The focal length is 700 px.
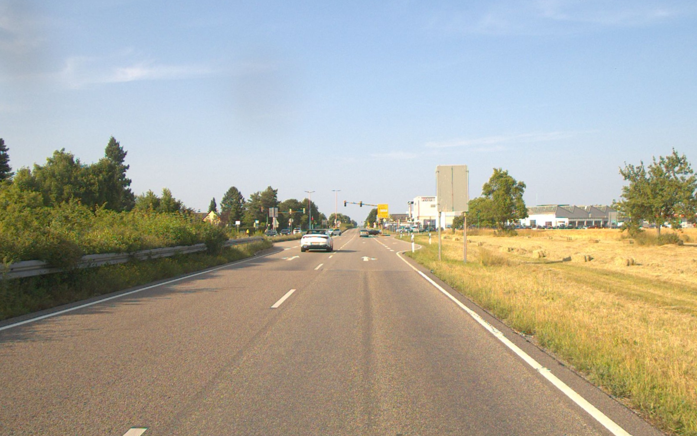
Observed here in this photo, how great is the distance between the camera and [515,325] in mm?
11218

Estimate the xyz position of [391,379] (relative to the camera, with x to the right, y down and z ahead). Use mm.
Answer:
(436, 1559, 7043)

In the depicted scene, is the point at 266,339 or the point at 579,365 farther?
the point at 266,339

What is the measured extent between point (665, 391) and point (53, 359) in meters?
6.55

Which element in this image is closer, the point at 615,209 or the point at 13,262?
the point at 13,262

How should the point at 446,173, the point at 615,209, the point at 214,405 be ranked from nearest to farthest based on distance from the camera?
the point at 214,405
the point at 446,173
the point at 615,209

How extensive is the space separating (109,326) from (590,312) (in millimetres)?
8419

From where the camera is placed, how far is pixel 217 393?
6.46m

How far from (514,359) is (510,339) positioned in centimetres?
149

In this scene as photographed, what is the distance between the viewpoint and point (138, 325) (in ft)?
35.7

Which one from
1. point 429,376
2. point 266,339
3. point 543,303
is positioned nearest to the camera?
point 429,376

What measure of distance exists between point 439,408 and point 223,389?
210 centimetres

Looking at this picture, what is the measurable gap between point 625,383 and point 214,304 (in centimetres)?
882

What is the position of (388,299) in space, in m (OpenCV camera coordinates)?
(0.86, 1.67, 15.07)

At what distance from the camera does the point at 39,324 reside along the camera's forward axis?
11.0 m

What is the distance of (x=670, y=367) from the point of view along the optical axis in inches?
297

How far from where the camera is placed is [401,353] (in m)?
8.45

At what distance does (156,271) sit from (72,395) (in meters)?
14.1

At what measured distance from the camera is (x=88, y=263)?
16818 millimetres

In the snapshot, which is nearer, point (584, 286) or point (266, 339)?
point (266, 339)

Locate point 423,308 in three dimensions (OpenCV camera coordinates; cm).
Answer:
(144, 165, 1340)

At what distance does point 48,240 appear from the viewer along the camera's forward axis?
14569 mm

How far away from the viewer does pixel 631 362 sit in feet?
24.7
